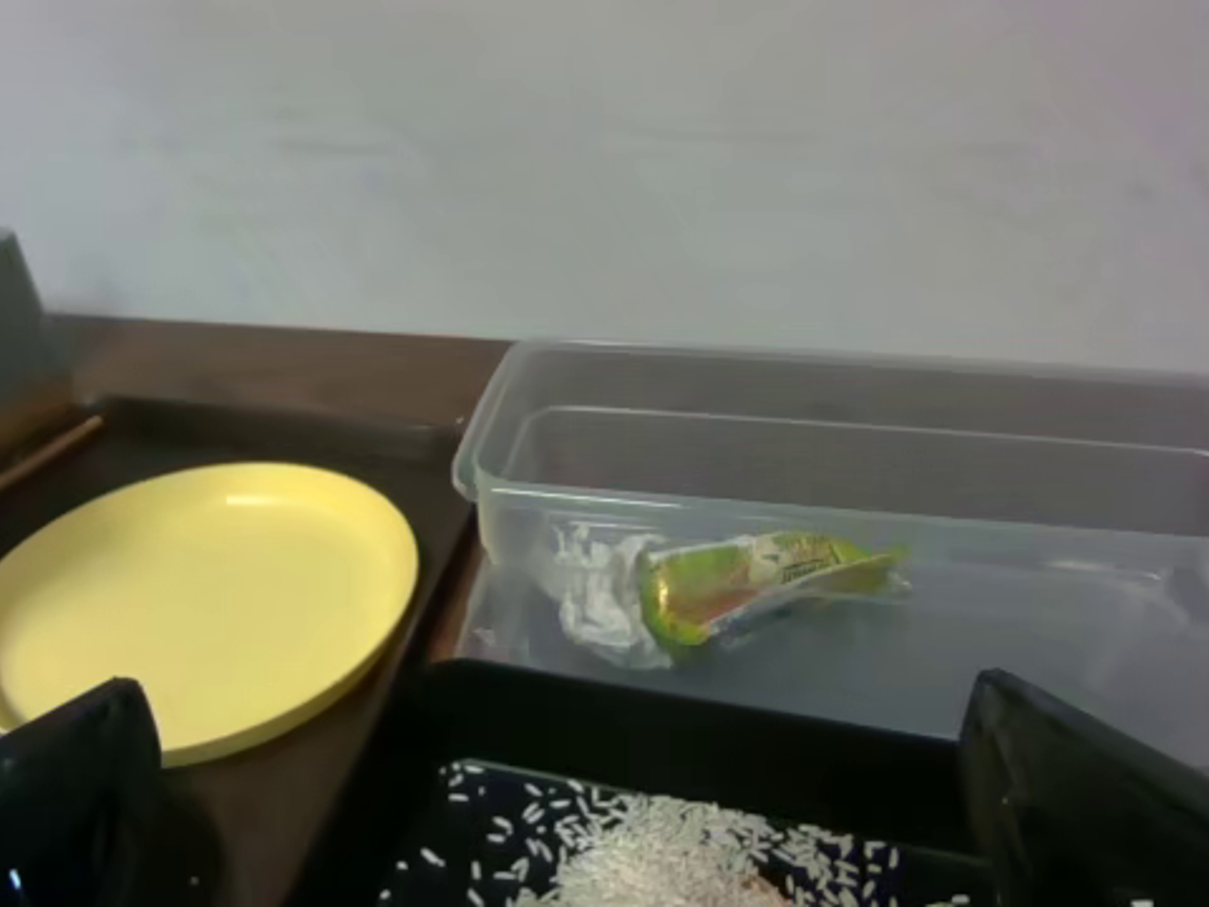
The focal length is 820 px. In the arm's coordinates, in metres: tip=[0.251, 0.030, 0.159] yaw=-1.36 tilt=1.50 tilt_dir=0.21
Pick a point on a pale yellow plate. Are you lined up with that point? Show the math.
Pale yellow plate: pixel (215, 588)
Where the gripper would land if it went straight down: below the image
Offset right in the image ~ -0.151 m
Offset up in the image ~ 0.225 m
Image right, in the arm's axes = (cos(yaw), sin(yaw)) = (cos(-1.36), sin(-1.36)) = (0.209, -0.978)
Image up, in the arm's axes = (-sin(yaw), cos(yaw)) = (0.978, 0.209)
Move = offset right * image right + offset up * image up = -0.151 * (0.209, -0.978) + 0.225 * (0.978, 0.209) = (0.188, 0.195) m
Goal = tip + move = (0.251, 0.030) + (0.188, 0.195) = (0.439, 0.225) m
Distance to move = sqrt(0.188**2 + 0.195**2) = 0.271 m
Lined up (within 0.02 m)? 0.271 >= 0.02, so no
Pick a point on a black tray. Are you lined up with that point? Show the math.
Black tray: pixel (545, 729)
Where the gripper would land if it went straight down: below the image
Offset right in the image ~ -0.003 m
Offset up in the image ~ 0.131 m
Image right, in the arm's axes = (cos(yaw), sin(yaw)) = (cos(-1.36), sin(-1.36)) = (0.209, -0.978)
Image up, in the arm's axes = (-sin(yaw), cos(yaw)) = (0.978, 0.209)
Move = offset right * image right + offset up * image up = -0.003 * (0.209, -0.978) + 0.131 * (0.978, 0.209) = (0.127, 0.030) m
Goal = tip + move = (0.251, 0.030) + (0.127, 0.030) = (0.378, 0.060) m
Distance to move = sqrt(0.127**2 + 0.030**2) = 0.130 m
Lined up (within 0.02 m)? 0.130 >= 0.02, so no
